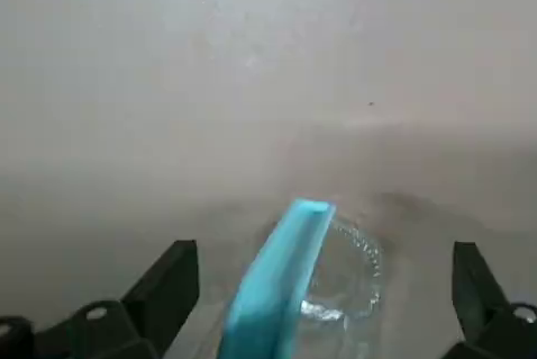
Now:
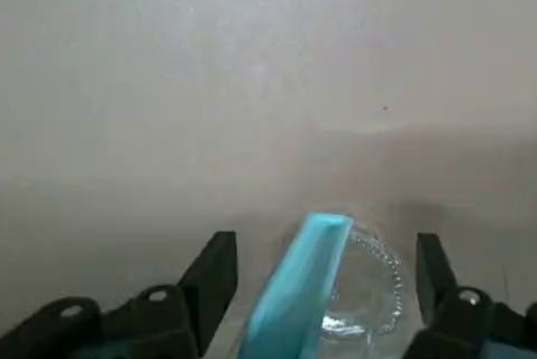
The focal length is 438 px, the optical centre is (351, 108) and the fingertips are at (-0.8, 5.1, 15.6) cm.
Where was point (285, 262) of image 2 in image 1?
[267, 247]
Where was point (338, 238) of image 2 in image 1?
[320, 225]
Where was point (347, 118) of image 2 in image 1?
[336, 112]
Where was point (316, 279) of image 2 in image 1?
[296, 267]
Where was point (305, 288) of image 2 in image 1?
[284, 276]
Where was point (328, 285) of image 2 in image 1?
[308, 272]
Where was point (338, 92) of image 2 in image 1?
[328, 87]
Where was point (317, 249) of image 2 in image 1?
[300, 235]
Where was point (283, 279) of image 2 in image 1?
[264, 266]
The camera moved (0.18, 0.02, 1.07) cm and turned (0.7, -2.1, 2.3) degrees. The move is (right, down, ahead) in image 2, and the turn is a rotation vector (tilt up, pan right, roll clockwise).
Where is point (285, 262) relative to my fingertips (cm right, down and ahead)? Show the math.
In image 1: (267, 247)
Lens distortion: small
Corrected for the turn = (267, 247) rotated by (-0.7, 2.1, -2.3) degrees = (289, 255)
Shift in y = 255 - 262 = -7 px, too small to triangulate
Estimated depth ≈ 17.9 cm
Right of the camera = (x - centre x) × depth / focal length = (285 - 351) × 17.9 / 438 = -2.7 cm
Down from the camera = (y - centre y) × depth / focal length = (262 - 108) × 17.9 / 438 = 6.3 cm
Offset = (right, down, depth) - fingertips = (-2.7, 6.3, 17.9) - (-0.8, 5.1, 15.6) = (-1.9, 1.2, 2.3) cm
Between the fingers? no
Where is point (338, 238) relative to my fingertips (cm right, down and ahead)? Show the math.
In image 1: (320, 225)
Lens distortion: small
Corrected for the turn = (320, 225) rotated by (-0.7, 2.1, -2.3) degrees = (341, 231)
Shift in y = 231 - 238 = -7 px, too small to triangulate
Estimated depth ≈ 19.4 cm
Right of the camera = (x - centre x) × depth / focal length = (338 - 351) × 19.4 / 438 = -0.6 cm
Down from the camera = (y - centre y) × depth / focal length = (238 - 108) × 19.4 / 438 = 5.8 cm
Offset = (right, down, depth) - fingertips = (-0.6, 5.8, 19.4) - (-0.8, 5.1, 15.6) = (0.2, 0.7, 3.8) cm
Between the fingers? no
